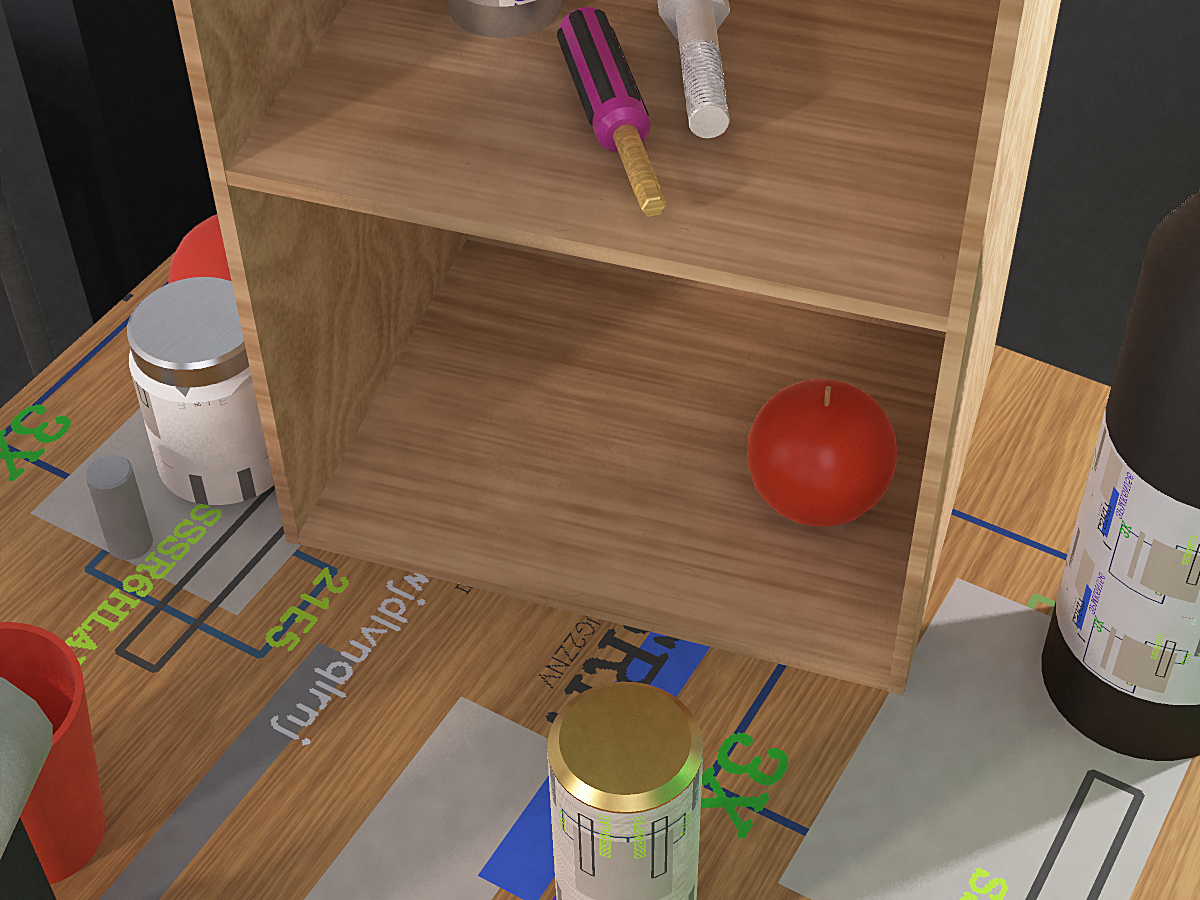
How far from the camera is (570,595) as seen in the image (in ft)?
2.767

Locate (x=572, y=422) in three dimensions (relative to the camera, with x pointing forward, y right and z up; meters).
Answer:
(0.917, -0.013, 0.013)

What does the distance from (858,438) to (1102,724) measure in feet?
0.521

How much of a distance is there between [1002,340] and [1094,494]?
153.2 cm

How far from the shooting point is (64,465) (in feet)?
2.991

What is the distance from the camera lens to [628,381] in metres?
0.936

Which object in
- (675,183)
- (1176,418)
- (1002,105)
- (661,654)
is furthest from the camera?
(661,654)

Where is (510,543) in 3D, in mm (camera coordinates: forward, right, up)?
(865, -41, -43)

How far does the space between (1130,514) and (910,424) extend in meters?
0.219

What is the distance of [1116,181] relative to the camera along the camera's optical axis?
7.945ft

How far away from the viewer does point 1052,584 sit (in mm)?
853

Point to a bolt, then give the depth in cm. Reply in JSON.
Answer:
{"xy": [700, 61], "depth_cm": 72.5}

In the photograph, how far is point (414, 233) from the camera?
931 millimetres

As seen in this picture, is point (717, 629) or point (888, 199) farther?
point (717, 629)

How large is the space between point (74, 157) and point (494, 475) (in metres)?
1.201

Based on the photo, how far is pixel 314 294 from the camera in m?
0.826

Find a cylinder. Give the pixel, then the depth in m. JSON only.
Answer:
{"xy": [119, 507], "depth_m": 0.843}

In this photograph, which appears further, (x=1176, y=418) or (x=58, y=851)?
(x=58, y=851)

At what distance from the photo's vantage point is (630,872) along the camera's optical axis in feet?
2.137
